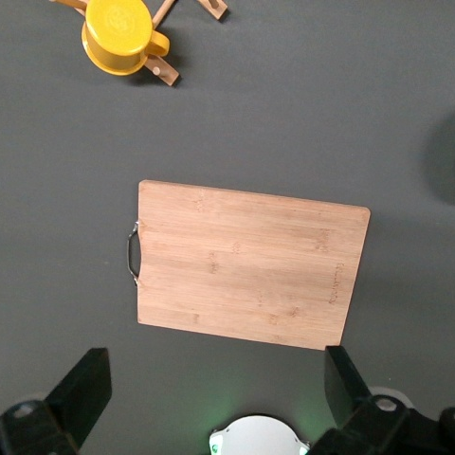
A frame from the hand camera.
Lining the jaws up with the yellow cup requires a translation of 11.7 centimetres left and 24.4 centimetres up.
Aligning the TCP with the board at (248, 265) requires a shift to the right.
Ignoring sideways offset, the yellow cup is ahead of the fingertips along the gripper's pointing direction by 23.7 centimetres.
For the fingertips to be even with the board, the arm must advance 38.9 centimetres.
